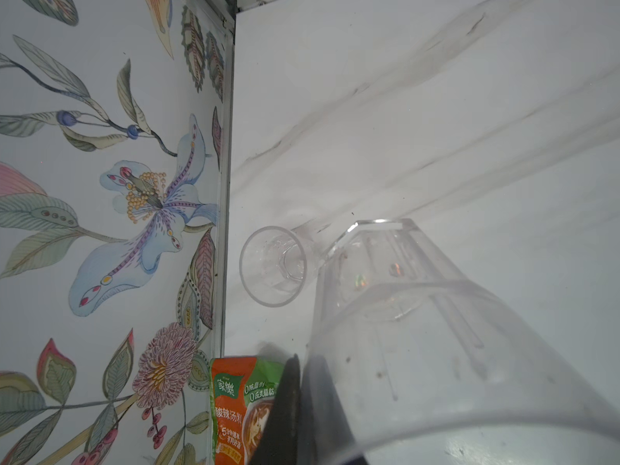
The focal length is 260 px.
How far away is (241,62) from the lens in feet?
1.064

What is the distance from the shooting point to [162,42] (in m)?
0.294

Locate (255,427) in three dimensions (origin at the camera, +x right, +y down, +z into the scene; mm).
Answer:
(-55, 184, 268)

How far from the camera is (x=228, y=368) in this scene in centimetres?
30.4

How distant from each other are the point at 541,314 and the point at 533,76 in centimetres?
18.9

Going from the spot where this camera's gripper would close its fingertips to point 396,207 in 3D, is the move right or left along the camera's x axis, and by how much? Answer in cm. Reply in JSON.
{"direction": "right", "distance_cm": 8.7}

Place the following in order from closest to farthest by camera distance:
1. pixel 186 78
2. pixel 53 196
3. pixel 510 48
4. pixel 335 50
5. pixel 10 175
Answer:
pixel 10 175 < pixel 53 196 < pixel 510 48 < pixel 335 50 < pixel 186 78

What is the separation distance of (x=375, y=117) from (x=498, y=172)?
0.400ft

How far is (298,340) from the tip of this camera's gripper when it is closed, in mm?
202

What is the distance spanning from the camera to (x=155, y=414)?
11.83 inches

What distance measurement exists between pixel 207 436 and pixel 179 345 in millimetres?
145

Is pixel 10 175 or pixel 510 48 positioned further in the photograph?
pixel 510 48

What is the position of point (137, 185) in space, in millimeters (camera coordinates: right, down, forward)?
(-183, -46, 274)

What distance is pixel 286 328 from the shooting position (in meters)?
0.292

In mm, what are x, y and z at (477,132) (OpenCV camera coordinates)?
(153, -85, 238)

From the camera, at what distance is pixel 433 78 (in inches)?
9.90

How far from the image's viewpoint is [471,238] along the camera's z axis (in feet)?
0.779

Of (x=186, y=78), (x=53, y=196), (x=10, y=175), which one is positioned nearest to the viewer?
(x=10, y=175)

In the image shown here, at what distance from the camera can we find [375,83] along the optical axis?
0.885 ft

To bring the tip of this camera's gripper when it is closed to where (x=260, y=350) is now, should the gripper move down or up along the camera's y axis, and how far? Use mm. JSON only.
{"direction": "down", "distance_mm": 77}

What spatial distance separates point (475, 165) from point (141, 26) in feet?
1.184

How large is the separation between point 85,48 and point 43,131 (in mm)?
81

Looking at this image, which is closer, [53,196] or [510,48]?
[53,196]

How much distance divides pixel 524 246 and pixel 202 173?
1.201ft

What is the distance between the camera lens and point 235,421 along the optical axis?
287 mm

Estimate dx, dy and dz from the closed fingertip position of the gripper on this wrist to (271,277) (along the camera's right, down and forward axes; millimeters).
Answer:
(-43, 0, 206)

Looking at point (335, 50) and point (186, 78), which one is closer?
point (335, 50)
